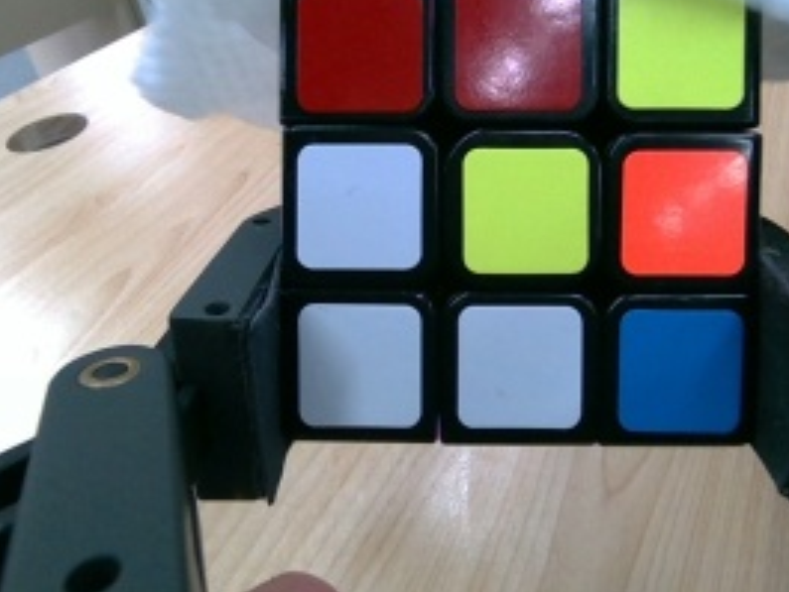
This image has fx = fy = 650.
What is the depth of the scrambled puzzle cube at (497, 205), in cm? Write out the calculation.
Real size: about 5.9 cm
Edge pixels: (284, 205), (757, 205)
Size in the image = 757 - 284 = 473 px
Distance from the camera = focal length * real size / size in the image = 650 * 5.9 / 473 = 8.1 cm
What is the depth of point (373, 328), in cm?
8.2
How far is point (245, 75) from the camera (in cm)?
12.5
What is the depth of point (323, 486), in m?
0.198
